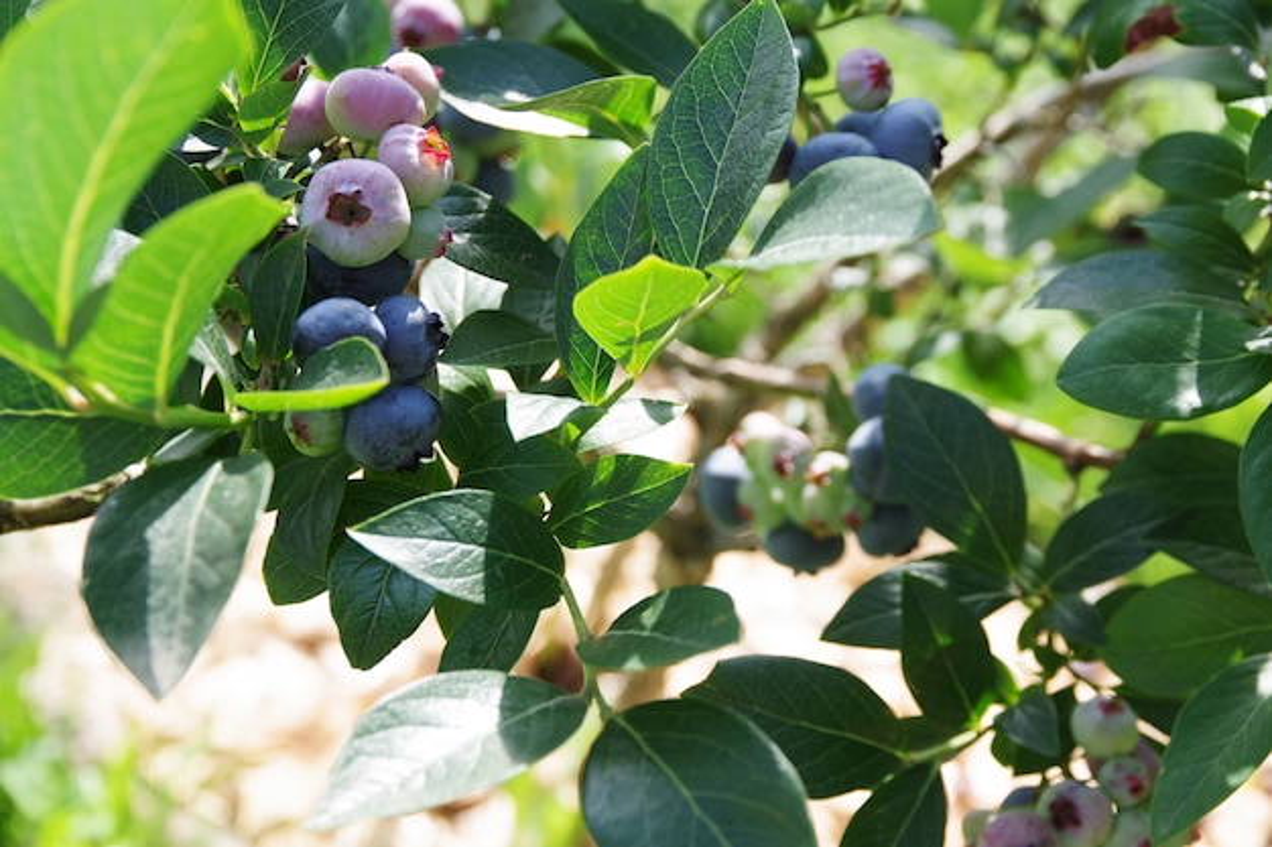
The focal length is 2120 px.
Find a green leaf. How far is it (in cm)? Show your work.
Position in the image: (446, 744)
Endpoints: (309, 819), (580, 697)
Size in pixels = √((580 − 309)² + (819 − 697)²) = 297 px
Real size ≈ 3.5 cm
Depth = focal length × real size / size in pixels = 2120 × 3.5 / 297 = 25.0 cm
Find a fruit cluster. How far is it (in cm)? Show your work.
Position in the image: (372, 240)
Endpoints: (368, 468), (401, 1)
Size in pixels = √((401 − 368)² + (468 − 1)²) = 468 px
Real size ≈ 6.1 cm
Depth = focal length × real size / size in pixels = 2120 × 6.1 / 468 = 27.6 cm
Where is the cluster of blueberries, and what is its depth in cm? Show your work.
Position in the image: (811, 486)
Endpoints: (697, 490), (895, 484)
Size in pixels = √((895 − 697)² + (490 − 484)²) = 198 px
Real size ≈ 4.1 cm
Depth = focal length × real size / size in pixels = 2120 × 4.1 / 198 = 43.9 cm
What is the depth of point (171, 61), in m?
0.210
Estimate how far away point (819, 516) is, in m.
0.434
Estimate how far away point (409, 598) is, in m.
0.285
